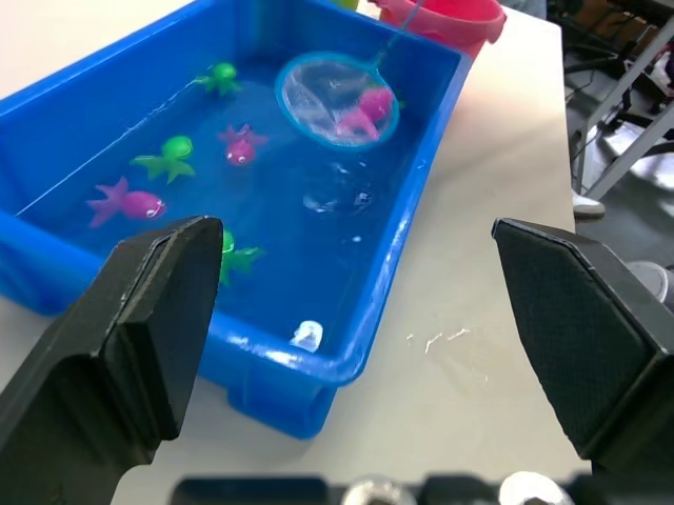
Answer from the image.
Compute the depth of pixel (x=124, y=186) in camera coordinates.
22.4 cm
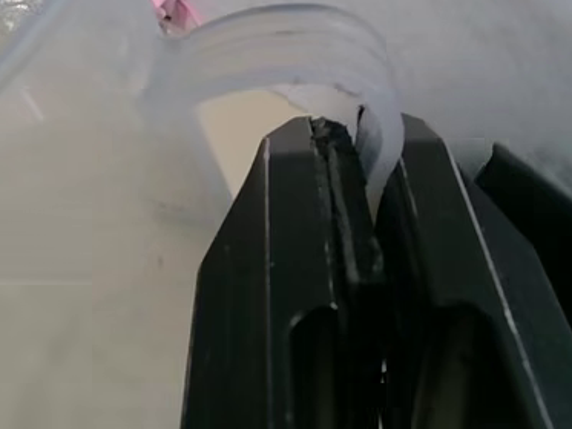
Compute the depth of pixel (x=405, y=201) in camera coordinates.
6.4 cm
